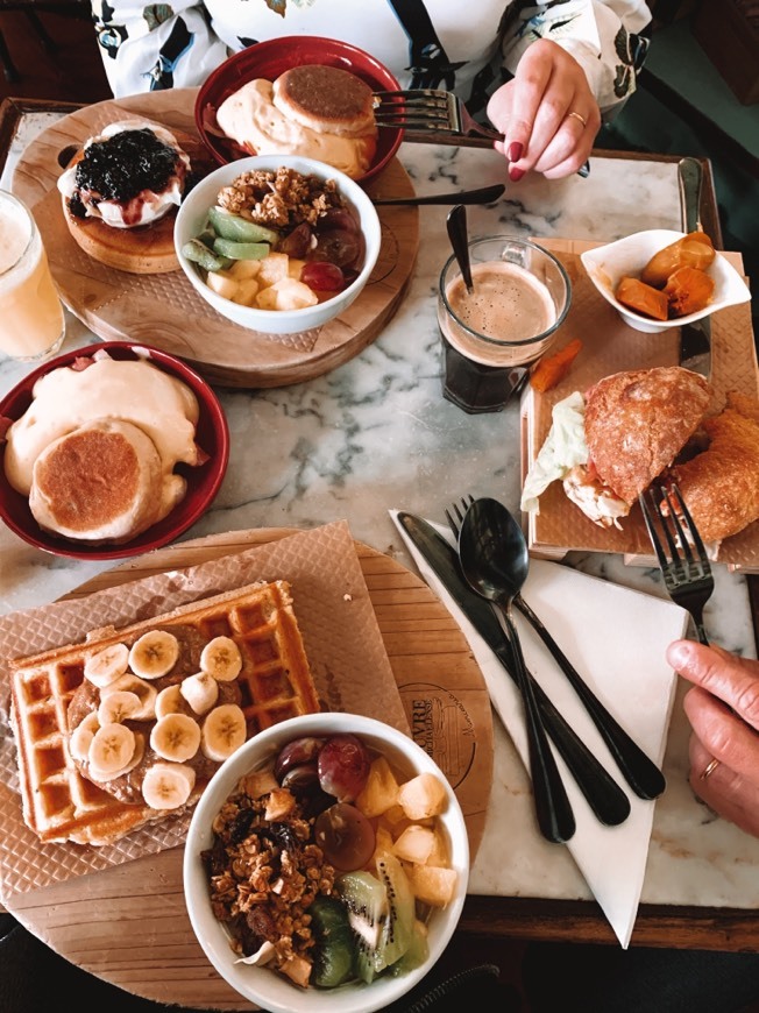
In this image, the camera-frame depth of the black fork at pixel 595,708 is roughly 58.1 centimetres.
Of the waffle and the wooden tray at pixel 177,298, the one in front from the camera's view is the waffle.
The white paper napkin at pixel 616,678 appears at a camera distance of 59.7 centimetres.
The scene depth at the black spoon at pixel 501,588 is 60.3 centimetres.
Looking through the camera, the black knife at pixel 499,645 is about 59.4 centimetres away.
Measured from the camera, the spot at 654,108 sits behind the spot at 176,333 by 24.4 centimetres.
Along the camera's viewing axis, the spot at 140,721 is 53.5 centimetres out.
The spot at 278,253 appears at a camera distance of 65.1 centimetres.
